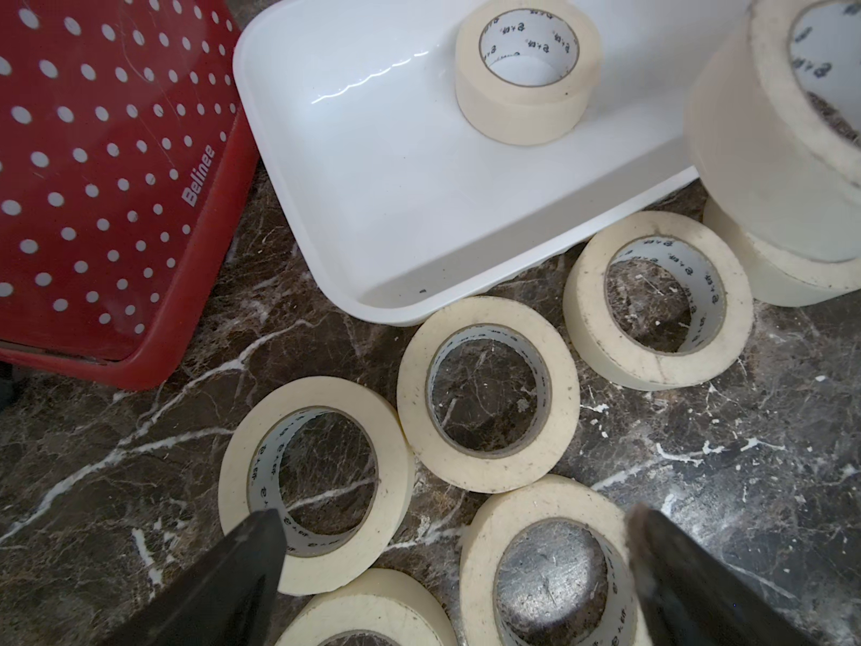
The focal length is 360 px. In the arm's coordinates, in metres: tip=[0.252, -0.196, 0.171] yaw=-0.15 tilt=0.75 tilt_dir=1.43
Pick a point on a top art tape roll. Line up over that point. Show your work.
Top art tape roll: at (529, 48)
Spot straight below the gripper: (457, 474)
Error right in the image: about 0.066 m
Error up in the image: about 0.336 m
Image right, in the arm's axes = (cos(yaw), sin(yaw)) = (cos(-0.15), sin(-0.15)) = (0.989, -0.149)
Image up, in the arm's axes = (-sin(yaw), cos(yaw)) = (0.149, 0.989)
Move = error right * image right + error up * image up = 0.066 * (0.989, -0.149) + 0.336 * (0.149, 0.989) = (0.115, 0.322) m
New position = tip + move = (0.252, -0.196) + (0.115, 0.322) = (0.367, 0.126) m
Length of the move = sqrt(0.115^2 + 0.322^2) = 0.342 m
Already lined up (within 0.02 m)? 0.342 >= 0.02, so no
